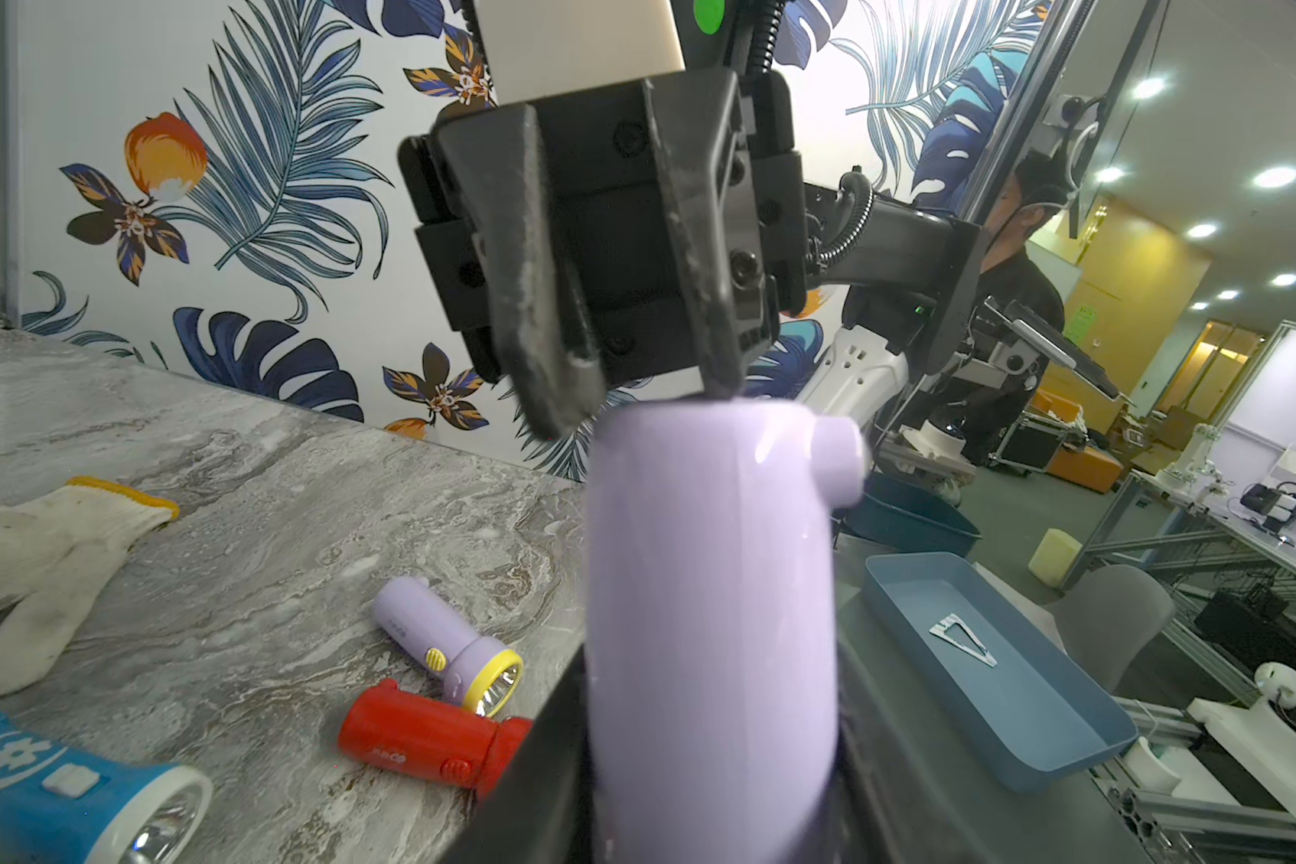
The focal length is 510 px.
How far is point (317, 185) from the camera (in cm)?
57.9
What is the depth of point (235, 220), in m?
0.58
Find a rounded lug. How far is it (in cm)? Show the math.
Location: (838, 455)
Edges: (836, 508), (841, 417)
Size in the image = sqrt((841 - 836)**2 + (508 - 417)**2) = 91 px
True size ~ 1.4 cm
Depth = focal length * true size / size in the image = 510 * 1.4 / 91 = 7.8 cm
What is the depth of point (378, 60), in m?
0.55
